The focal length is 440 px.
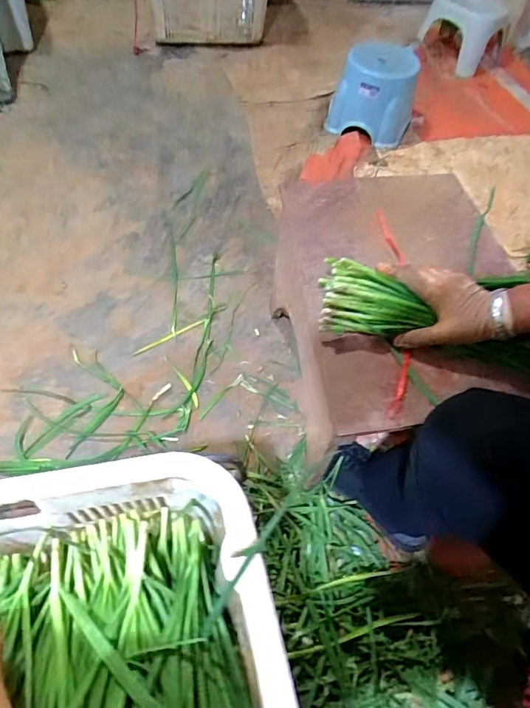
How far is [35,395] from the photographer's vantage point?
848 mm

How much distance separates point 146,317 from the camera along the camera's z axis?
3.201 feet

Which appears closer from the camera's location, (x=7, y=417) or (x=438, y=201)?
(x=438, y=201)

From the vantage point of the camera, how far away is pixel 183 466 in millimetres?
412

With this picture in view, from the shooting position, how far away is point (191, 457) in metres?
0.42

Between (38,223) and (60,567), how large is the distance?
959 mm

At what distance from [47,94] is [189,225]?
2.766 feet

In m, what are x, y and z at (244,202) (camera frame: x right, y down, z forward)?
(-0.057, -0.429, 1.247)

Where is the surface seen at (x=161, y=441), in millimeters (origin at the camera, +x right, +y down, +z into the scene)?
(-191, 161, 811)

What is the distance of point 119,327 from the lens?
37.99 inches

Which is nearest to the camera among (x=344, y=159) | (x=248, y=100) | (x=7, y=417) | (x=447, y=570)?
(x=447, y=570)

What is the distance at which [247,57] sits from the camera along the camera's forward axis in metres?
2.04

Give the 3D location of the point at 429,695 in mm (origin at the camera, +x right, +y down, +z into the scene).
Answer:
(232, 481, 622)

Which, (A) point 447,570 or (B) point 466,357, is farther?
(A) point 447,570

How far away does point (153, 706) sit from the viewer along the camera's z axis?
1.147ft

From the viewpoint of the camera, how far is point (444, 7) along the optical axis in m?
1.80

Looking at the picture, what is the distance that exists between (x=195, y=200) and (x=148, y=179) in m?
0.19

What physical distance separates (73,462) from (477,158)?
1.42 metres

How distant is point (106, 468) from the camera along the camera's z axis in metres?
0.40

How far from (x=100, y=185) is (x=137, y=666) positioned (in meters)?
1.20

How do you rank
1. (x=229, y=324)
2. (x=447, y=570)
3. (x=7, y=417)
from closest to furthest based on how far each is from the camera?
(x=447, y=570) → (x=7, y=417) → (x=229, y=324)

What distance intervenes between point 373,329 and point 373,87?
109.5 cm

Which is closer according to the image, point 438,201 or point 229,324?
point 438,201
